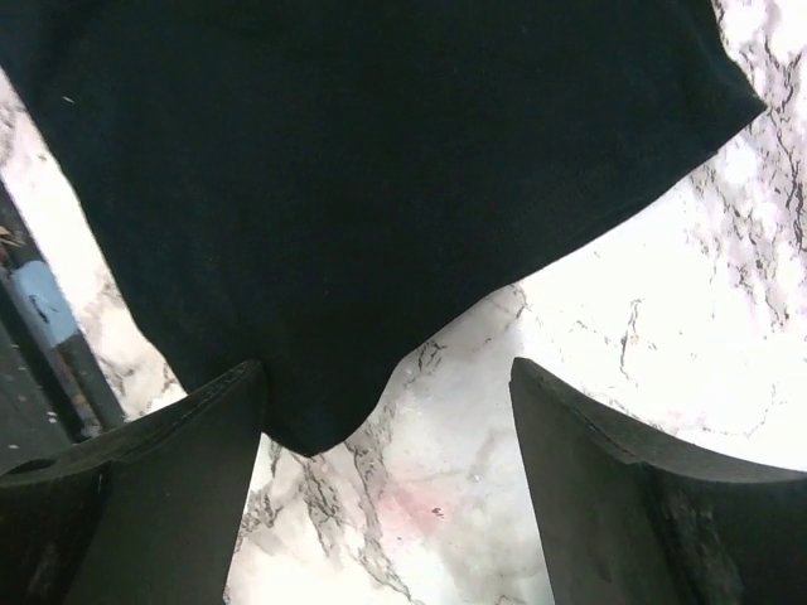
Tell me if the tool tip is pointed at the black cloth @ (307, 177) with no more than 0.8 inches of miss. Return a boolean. false
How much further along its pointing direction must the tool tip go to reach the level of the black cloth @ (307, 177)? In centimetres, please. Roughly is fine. 5 centimetres
